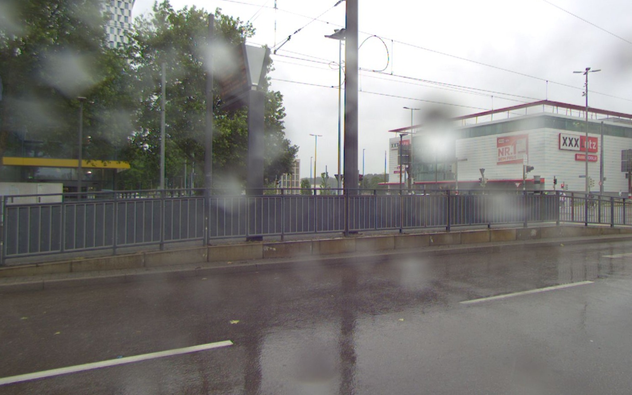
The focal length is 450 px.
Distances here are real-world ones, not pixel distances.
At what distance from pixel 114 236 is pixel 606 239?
41.2ft

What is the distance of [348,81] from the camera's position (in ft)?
32.0

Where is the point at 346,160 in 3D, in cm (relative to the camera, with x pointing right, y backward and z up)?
(67, -968, 77)

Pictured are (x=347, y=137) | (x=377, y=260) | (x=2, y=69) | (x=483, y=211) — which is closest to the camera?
(x=377, y=260)

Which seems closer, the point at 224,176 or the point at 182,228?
the point at 182,228

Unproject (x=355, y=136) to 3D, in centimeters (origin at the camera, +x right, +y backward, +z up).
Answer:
(87, -984, 129)

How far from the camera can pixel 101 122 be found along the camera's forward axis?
30761 mm

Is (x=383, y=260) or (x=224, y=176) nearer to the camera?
(x=383, y=260)

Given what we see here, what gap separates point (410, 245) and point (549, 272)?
219 inches

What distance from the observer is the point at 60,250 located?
23.6 feet

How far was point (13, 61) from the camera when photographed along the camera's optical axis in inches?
1160

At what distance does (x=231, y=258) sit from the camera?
7.87m

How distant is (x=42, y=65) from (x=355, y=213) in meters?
28.0

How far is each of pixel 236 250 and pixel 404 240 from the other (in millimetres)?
3835

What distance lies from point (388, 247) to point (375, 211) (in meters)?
0.79

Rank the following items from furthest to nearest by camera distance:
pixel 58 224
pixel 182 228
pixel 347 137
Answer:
pixel 347 137 → pixel 182 228 → pixel 58 224

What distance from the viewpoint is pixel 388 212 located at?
9.84m

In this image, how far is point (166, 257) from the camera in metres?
7.54

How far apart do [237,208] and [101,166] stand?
5053 cm

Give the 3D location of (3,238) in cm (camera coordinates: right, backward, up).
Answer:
(-435, -657, -55)

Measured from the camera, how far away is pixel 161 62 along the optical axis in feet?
24.8

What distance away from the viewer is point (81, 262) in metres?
6.90

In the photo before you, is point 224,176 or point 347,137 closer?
point 347,137
